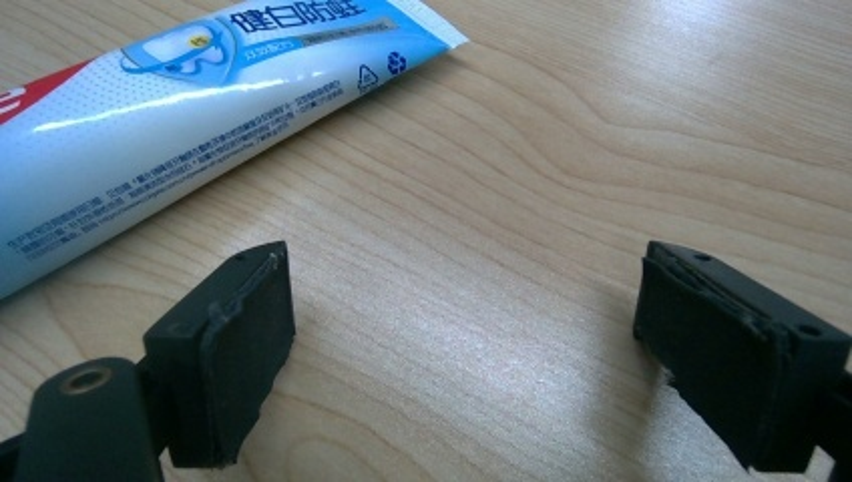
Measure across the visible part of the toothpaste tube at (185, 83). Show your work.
True size ≈ 3.9 cm
Endpoints: (159, 35), (232, 166)
Size in pixels = √((232 − 159)² + (166 − 35)²) = 150 px
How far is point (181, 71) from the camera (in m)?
0.11
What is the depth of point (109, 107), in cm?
9.9
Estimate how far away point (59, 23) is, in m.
0.16
